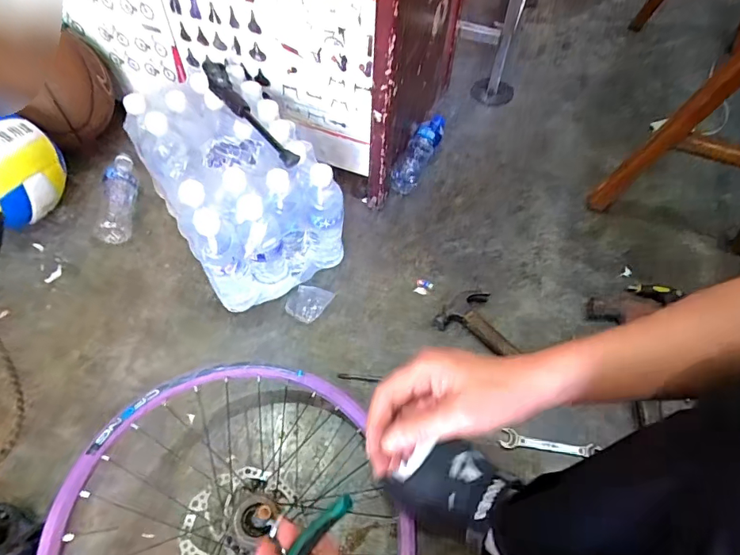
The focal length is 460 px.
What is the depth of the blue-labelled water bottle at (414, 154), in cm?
100.0
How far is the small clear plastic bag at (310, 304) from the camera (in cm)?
80.8
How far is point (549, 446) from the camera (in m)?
0.679
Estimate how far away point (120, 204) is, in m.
0.869
